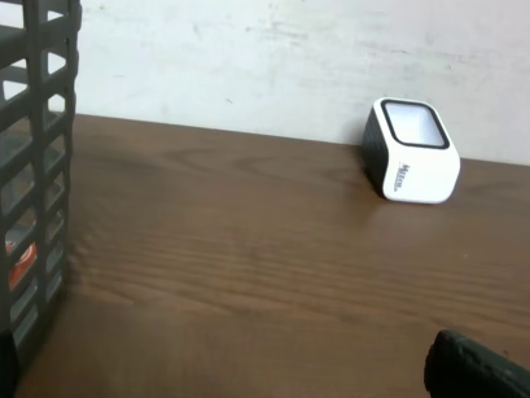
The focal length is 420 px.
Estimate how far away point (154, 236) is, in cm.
38.7
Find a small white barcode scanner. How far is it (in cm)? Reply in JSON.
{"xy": [411, 156], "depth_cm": 47.1}
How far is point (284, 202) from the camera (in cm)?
46.3
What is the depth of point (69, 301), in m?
0.312
